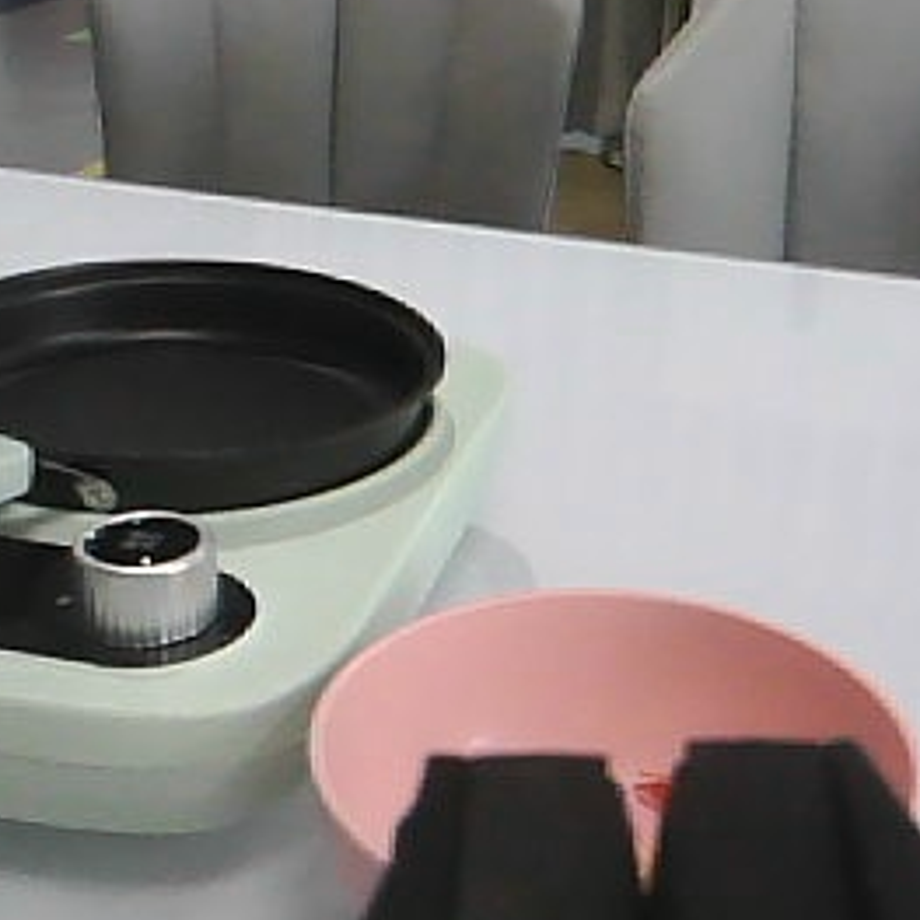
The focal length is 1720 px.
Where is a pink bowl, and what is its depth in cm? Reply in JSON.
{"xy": [620, 676], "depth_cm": 42.7}
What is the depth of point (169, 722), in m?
0.369
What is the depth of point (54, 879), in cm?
40.5
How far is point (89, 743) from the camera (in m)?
0.371
